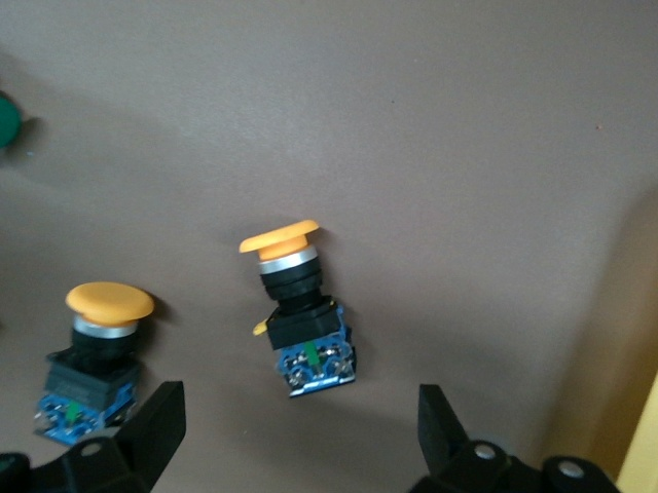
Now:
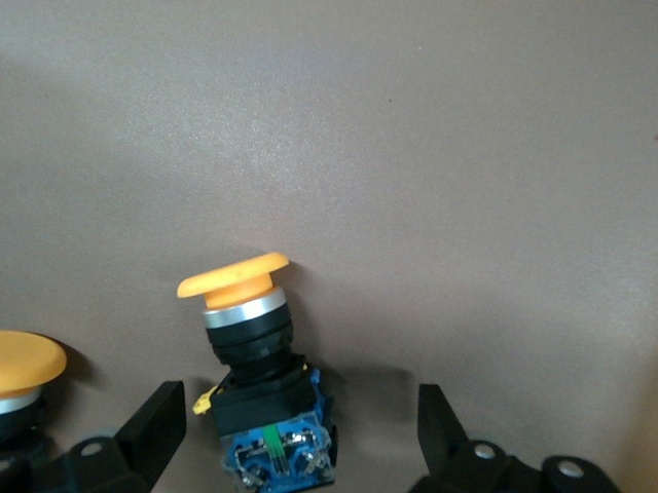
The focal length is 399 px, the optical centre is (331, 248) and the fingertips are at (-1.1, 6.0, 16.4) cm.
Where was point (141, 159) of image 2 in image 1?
[202, 151]
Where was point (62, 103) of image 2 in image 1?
[139, 108]
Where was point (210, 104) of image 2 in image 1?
[254, 107]
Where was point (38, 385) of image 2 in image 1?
[136, 319]
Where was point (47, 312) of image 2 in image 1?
[136, 269]
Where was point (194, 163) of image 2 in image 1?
[243, 153]
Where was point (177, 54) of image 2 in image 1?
[227, 68]
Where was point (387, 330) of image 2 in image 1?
[392, 277]
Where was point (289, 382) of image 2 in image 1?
[321, 312]
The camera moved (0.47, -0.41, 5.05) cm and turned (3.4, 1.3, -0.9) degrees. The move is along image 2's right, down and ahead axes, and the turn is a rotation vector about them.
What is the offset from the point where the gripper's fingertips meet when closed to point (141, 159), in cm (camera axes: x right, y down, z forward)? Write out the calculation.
In image 1: (202, 151)
Lens distortion: small
Without the rotation = (202, 151) rotated by (-3.4, -1.3, 0.9) degrees = (195, 173)
Parallax in x = 195 − 141 = 54 px
Pixels from centre = 195 − 331 = -136 px
Depth = (focal length × move right − pixels from centre × move ahead) ÷ parallax = (399 × 0.47 − (-136) × 5.05) ÷ 54 = (187.53 − (-686.8)) ÷ 54 = 874.33 ÷ 54 = 16.2 cm
Right of the camera = (x − centre x) × depth ÷ focal length = (141 − 331) × 16.2 ÷ 399 = -7.7 cm
Down from the camera = (y − centre y) × depth ÷ focal length = (159 − 248) × 16.2 ÷ 399 = -3.6 cm
From the fingertips = (right, down, depth) − fingertips = (-7.7, -3.6, 16.2) − (-1.1, 6.0, 16.4) = (-6.6, -9.6, -0.2) cm
Is that point where the fingertips would close? no
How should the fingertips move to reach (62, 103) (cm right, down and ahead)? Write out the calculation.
In image 1: (139, 108)
Lens distortion: small
Without the rotation = (139, 108) rotated by (-3.4, -1.3, 0.9) degrees = (134, 130)
Parallax in x = 134 − 62 = 72 px
Pixels from centre = 134 − 331 = -197 px
Depth = (focal length × move right − pixels from centre × move ahead) ÷ parallax = (399 × 0.47 − (-197) × 5.05) ÷ 72 = (187.53 − (-994.85)) ÷ 72 = 1182.38 ÷ 72 = 16.4 cm
Right of the camera = (x − centre x) × depth ÷ focal length = (62 − 331) × 16.4 ÷ 399 = -11.1 cm
Down from the camera = (y − centre y) × depth ÷ focal length = (103 − 248) × 16.4 ÷ 399 = -6.0 cm
From the fingertips = (right, down, depth) − fingertips = (-11.1, -6.0, 16.4) − (-1.1, 6.0, 16.4) = (-10.0, -12.0, 0.0) cm
Is that point where the fingertips would close? no
